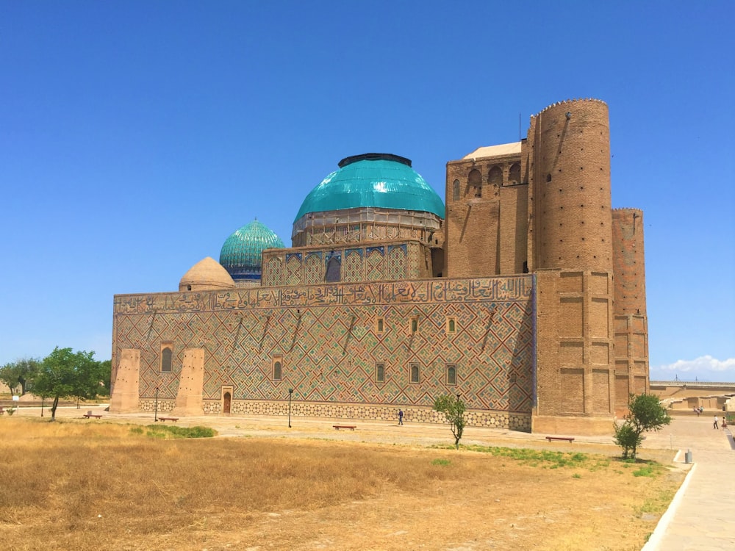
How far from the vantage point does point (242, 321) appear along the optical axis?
108 feet

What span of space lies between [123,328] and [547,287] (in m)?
22.5

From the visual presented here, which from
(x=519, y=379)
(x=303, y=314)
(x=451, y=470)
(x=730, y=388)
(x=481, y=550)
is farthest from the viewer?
(x=730, y=388)

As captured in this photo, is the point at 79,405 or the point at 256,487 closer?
the point at 256,487

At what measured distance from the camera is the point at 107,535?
26.0ft

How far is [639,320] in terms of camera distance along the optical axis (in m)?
31.2

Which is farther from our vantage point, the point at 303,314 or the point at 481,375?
the point at 303,314

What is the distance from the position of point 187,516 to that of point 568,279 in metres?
19.4

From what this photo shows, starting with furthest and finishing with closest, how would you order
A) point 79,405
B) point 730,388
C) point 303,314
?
point 730,388
point 79,405
point 303,314

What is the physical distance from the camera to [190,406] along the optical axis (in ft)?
107

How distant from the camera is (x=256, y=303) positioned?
107ft

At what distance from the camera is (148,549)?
291 inches

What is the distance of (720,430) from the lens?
2798cm

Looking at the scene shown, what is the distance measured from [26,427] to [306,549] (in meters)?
17.7

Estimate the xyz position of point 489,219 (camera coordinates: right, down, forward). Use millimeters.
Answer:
(5260, -2417, 29859)

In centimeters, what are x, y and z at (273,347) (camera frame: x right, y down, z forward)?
(-431, 330, 3167)

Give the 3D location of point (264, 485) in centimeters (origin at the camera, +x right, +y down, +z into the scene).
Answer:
(-168, 345, 1137)

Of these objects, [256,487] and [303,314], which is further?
[303,314]

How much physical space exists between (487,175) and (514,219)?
415 centimetres

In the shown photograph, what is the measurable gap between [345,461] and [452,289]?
45.5 ft

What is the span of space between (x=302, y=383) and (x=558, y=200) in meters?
13.4

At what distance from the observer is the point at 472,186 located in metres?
32.4

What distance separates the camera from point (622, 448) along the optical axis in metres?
19.2
